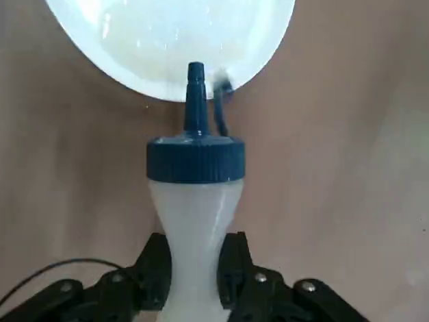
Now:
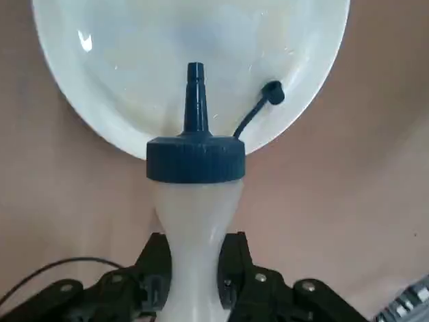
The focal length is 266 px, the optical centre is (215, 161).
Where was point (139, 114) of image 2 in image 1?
[121, 45]
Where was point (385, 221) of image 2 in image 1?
[389, 208]
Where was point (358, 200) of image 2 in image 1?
[354, 177]
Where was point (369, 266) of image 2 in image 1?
[388, 274]
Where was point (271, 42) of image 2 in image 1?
out of view
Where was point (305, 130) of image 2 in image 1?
[285, 84]
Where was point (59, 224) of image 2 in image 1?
[33, 190]
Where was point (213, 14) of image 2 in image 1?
out of view
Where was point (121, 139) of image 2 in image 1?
[104, 62]
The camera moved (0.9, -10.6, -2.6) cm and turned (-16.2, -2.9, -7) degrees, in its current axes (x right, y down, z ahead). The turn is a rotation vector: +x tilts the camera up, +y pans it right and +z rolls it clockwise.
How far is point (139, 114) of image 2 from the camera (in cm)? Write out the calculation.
Same point in image 1: (121, 45)
Lens distortion: small
Corrected for the turn = (121, 45) rotated by (16.2, 2.9, 7) degrees = (142, -70)
Disparity in y = -70 - 114 = -184 px
Pixels from centre = -70 - 161 = -231 px
Depth = (focal length × move down - pixels from centre × move ahead) / disparity = (266 × (-10.6) - (-231) × (-2.6)) / (-184) = (-2819.6 - 600.6) / (-184) = -3420.2 / (-184) = 18.6 cm
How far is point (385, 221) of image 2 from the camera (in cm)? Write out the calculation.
Same point in image 1: (389, 208)
Lens distortion: small
Corrected for the turn = (389, 208) rotated by (16.2, 2.9, 7) degrees = (402, 155)
Disparity in y = 155 - 221 = -66 px
Pixels from centre = 155 - 161 = -6 px
Depth = (focal length × move down - pixels from centre × move ahead) / disparity = (266 × (-10.6) - (-6) × (-2.6)) / (-66) = (-2819.6 - 15.6) / (-66) = -2835.2 / (-66) = 43.0 cm
